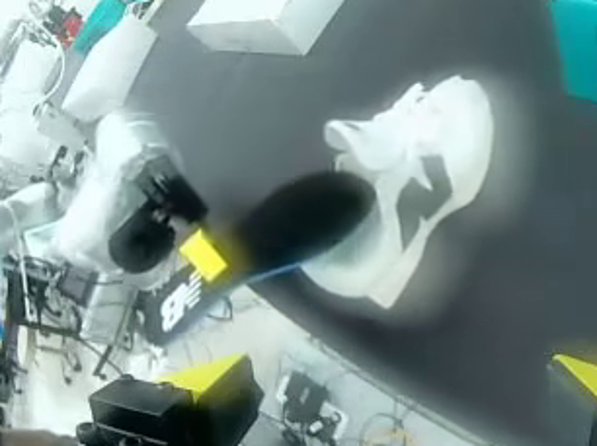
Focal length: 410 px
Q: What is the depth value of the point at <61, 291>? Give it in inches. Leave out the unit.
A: 78.9
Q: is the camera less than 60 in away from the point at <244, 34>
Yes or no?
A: yes
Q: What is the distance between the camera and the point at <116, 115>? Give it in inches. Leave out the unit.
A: 21.3
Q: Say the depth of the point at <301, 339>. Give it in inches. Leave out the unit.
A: 56.2
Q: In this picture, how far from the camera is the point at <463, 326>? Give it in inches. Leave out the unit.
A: 15.4
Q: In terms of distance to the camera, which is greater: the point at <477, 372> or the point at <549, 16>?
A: point at <549, 16>
